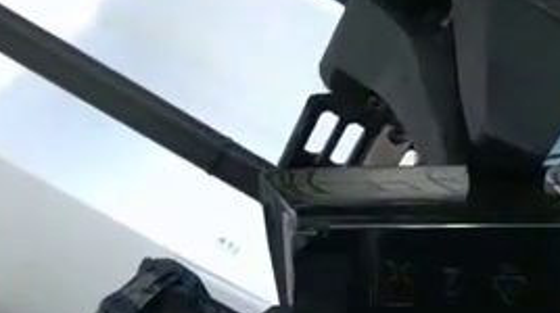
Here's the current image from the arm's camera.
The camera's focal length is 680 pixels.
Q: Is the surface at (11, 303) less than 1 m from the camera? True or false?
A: False.
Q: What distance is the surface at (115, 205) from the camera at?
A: 2.94 m.
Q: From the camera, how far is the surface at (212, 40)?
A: 3.12 m.
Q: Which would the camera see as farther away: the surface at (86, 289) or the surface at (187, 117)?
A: The surface at (86, 289).
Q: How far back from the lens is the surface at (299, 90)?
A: 3.08 m.
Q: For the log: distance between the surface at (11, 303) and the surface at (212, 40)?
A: 1.47 m.
